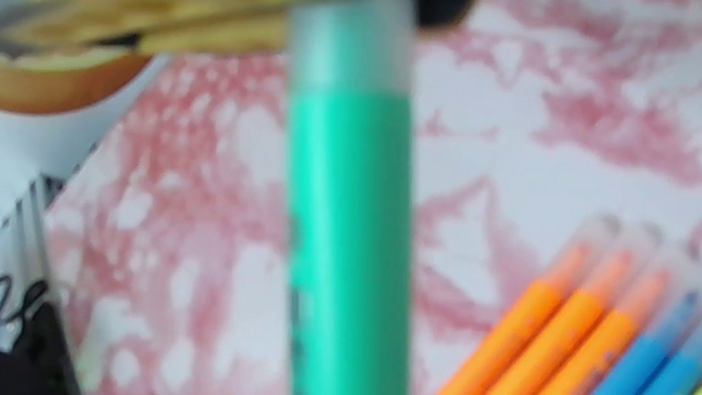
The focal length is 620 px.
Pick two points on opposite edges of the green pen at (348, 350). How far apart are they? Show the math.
Actual size: about 1.3 cm
Opposite edges: (292, 350), (408, 352)
Size in pixels = sqrt((408 - 292)^2 + (352 - 350)^2) = 116 px
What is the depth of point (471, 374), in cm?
24.2
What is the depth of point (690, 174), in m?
0.237
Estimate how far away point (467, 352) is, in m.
0.262
